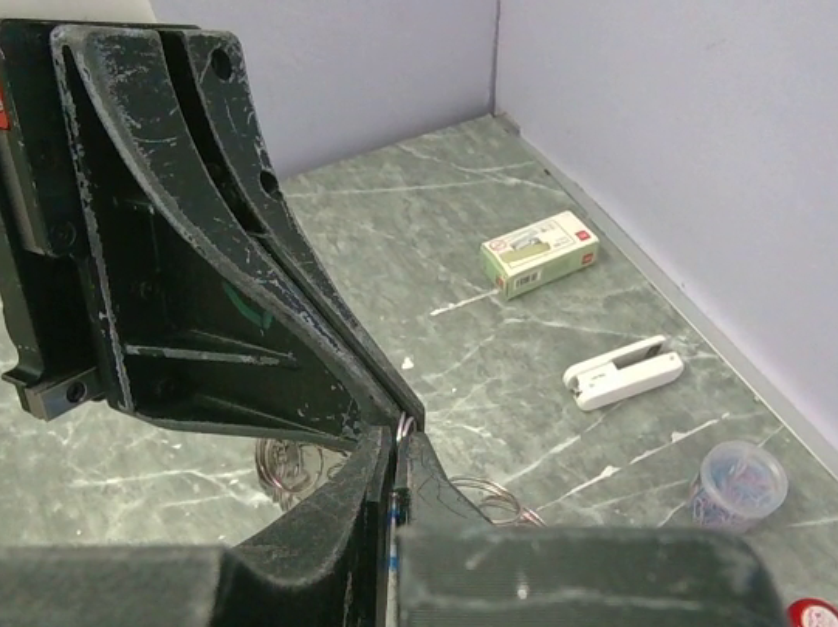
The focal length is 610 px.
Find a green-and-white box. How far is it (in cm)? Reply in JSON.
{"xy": [552, 248], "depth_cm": 61.8}
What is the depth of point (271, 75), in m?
0.68
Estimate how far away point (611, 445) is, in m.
0.53
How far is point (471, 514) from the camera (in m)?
0.09
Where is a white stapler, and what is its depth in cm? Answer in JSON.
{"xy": [603, 380], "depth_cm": 53.5}
